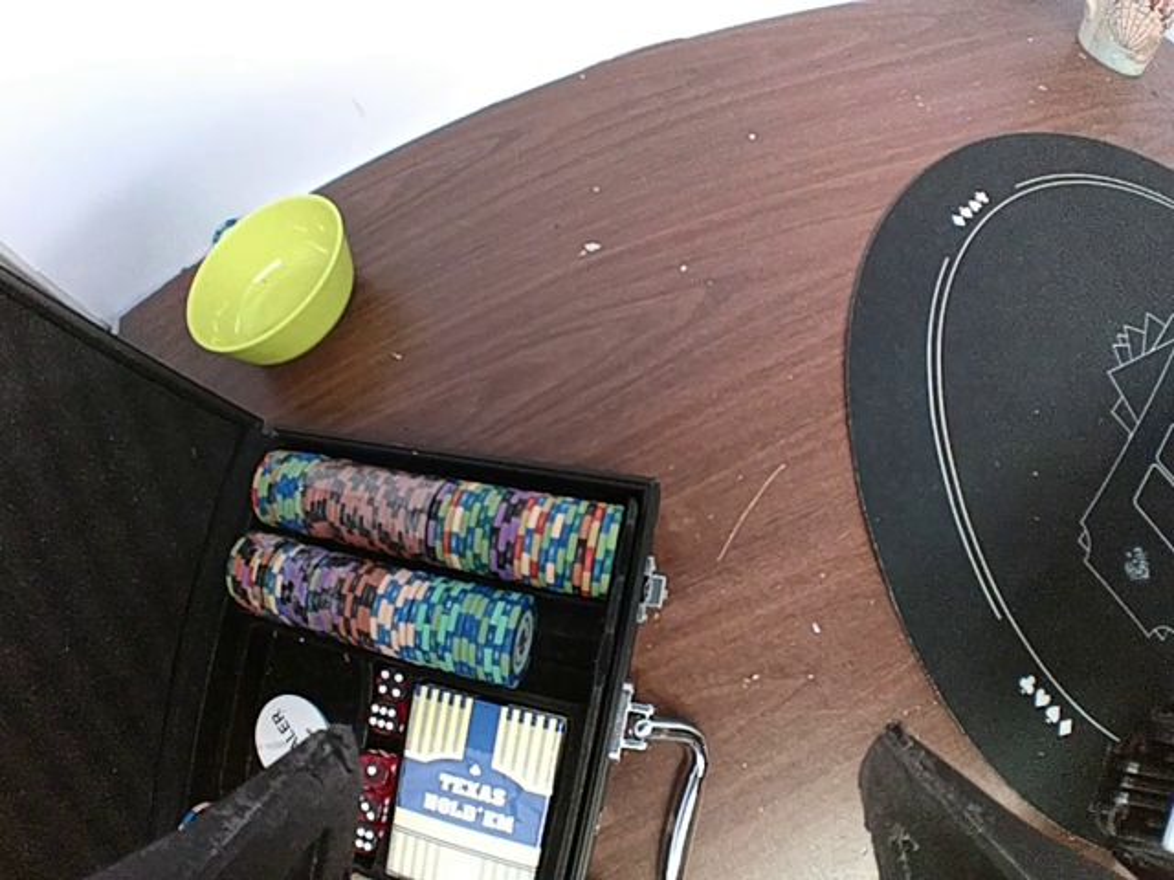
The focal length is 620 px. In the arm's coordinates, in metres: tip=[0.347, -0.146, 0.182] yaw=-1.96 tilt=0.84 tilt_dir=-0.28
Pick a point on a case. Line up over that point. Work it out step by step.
Case: at (136, 682)
Where the gripper would land: (660, 732)
Error right in the image ≈ -0.247 m
Error up in the image ≈ -0.001 m
Image right, in the arm's axes = (cos(yaw), sin(yaw)) = (cos(-1.96), sin(-1.96)) = (-0.379, -0.925)
Image up, in the arm's axes = (-sin(yaw), cos(yaw)) = (0.925, -0.379)
Move = error right × image right + error up × image up = -0.247 × (-0.379, -0.925) + (-0.001) × (0.925, -0.379) = (0.093, 0.229) m
New position = tip + move = (0.347, -0.146) + (0.093, 0.229) = (0.440, 0.083) m
Length of the move = √(0.093² + 0.229²) = 0.247 m
Already lined up (within 0.02 m)? 0.247 ≥ 0.02, so no
